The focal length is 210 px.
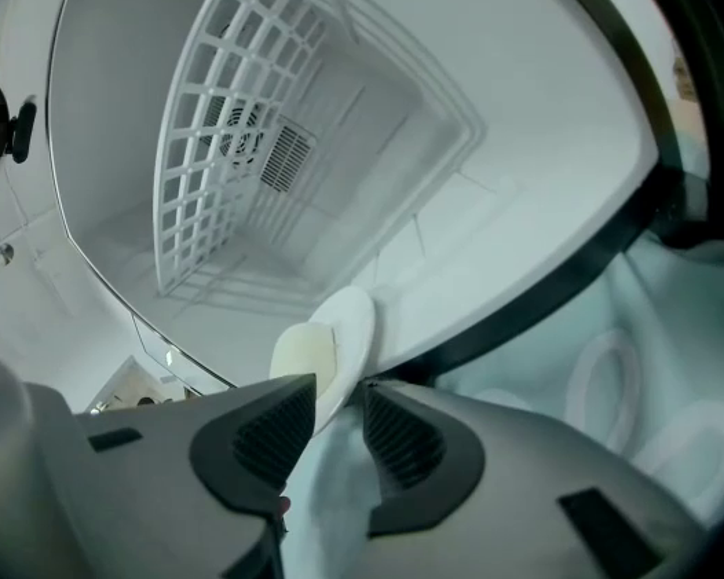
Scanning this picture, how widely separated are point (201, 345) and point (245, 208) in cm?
22.4

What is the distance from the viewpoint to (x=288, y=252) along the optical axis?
337 mm

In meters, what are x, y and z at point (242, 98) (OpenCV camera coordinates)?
(-0.100, -0.168, 0.121)

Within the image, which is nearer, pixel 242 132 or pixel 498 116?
pixel 498 116

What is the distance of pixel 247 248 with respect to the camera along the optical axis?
33.2cm

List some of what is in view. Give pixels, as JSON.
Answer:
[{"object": "plate", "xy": [339, 330]}]

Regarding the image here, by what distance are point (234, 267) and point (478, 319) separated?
34.0 cm

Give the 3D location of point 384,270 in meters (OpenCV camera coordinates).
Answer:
(0.022, -0.019, 0.204)

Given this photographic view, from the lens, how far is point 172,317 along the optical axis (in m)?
0.203

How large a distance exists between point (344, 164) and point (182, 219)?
0.202 metres

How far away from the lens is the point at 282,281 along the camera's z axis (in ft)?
1.162

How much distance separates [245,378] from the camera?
0.752 ft

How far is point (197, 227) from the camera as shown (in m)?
0.195

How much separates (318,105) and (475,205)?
0.724 ft

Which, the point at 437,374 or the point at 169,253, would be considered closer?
the point at 437,374

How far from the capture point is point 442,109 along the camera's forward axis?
179 millimetres

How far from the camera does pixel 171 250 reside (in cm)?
17.4

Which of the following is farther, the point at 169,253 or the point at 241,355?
the point at 241,355
